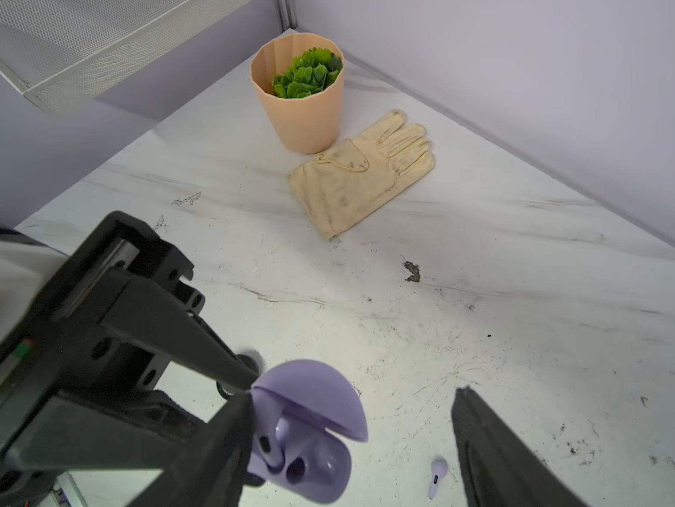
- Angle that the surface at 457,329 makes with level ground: 0°
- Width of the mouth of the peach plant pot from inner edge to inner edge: 0.128 meters
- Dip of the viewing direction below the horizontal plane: 67°
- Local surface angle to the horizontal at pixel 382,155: 5°
